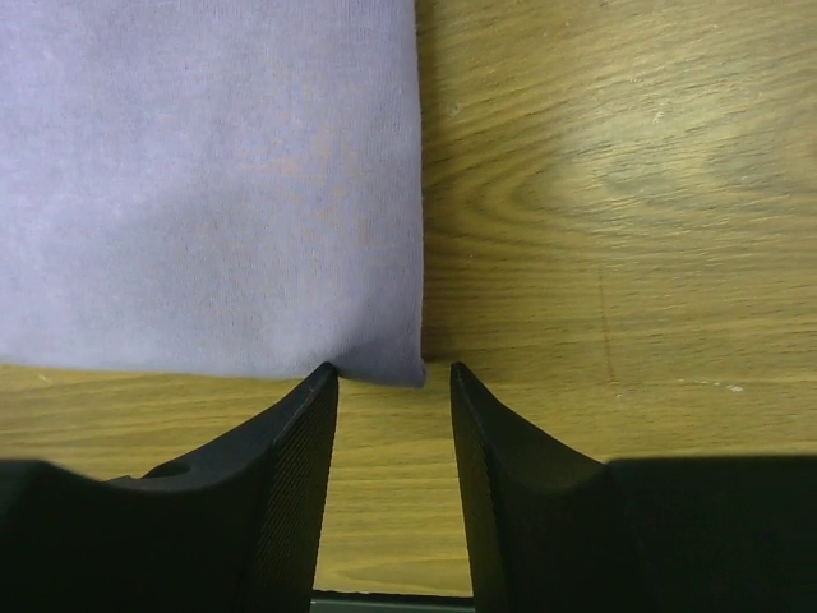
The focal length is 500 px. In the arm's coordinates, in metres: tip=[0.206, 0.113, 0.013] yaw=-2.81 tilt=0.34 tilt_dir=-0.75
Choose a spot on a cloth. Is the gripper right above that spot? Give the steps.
Cloth: at (211, 207)
Going straight down, the gripper lands at: (391, 375)
Error right in the picture ~ -0.045 m
Error up in the picture ~ 0.050 m
Picture right, in the arm's axes = (cos(yaw), sin(yaw)) = (cos(-2.81), sin(-2.81)) = (-0.946, -0.326)
Picture up, in the arm's axes = (-sin(yaw), cos(yaw)) = (0.326, -0.946)
Move = error right * picture right + error up * picture up = -0.045 * (-0.946, -0.326) + 0.050 * (0.326, -0.946) = (0.059, -0.033) m
Target = tip + move = (0.206, 0.113) + (0.059, -0.033) = (0.265, 0.080) m
Length of the move = sqrt(0.059**2 + (-0.033)**2) = 0.068 m
Lined up (within 0.02 m)? 0.068 >= 0.02, so no
